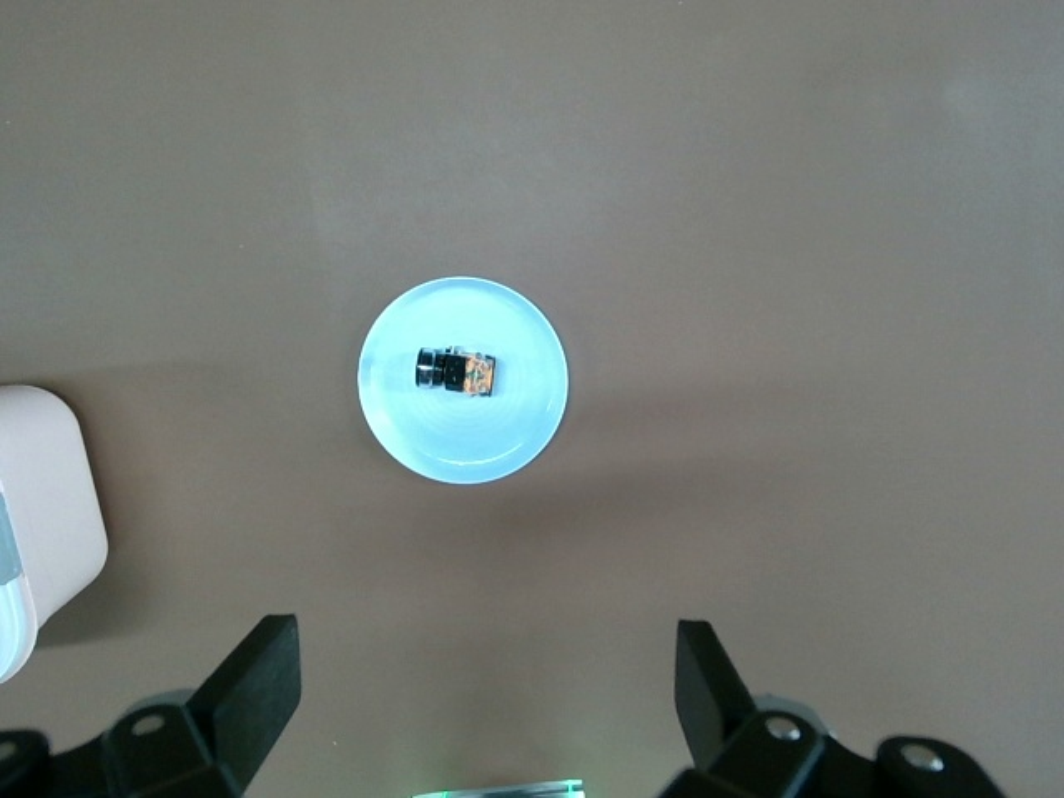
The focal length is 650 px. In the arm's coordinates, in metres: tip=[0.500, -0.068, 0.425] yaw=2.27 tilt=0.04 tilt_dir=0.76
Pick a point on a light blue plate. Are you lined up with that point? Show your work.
Light blue plate: pixel (459, 439)
Going straight down, the gripper lands at: (518, 393)
Error right in the image ~ -0.055 m
Error up in the image ~ -0.042 m
Image right, in the arm's axes = (cos(yaw), sin(yaw)) = (cos(2.27), sin(2.27)) = (-0.644, 0.765)
Image up, in the arm's axes = (-sin(yaw), cos(yaw)) = (-0.765, -0.644)
Move = error right * image right + error up * image up = -0.055 * (-0.644, 0.765) + (-0.042) * (-0.765, -0.644) = (0.068, -0.015) m
Target = tip + move = (0.500, -0.068) + (0.068, -0.015) = (0.568, -0.083) m
Distance to move = sqrt(0.068**2 + (-0.015)**2) = 0.070 m
Lined up (within 0.02 m)? 0.070 >= 0.02, so no
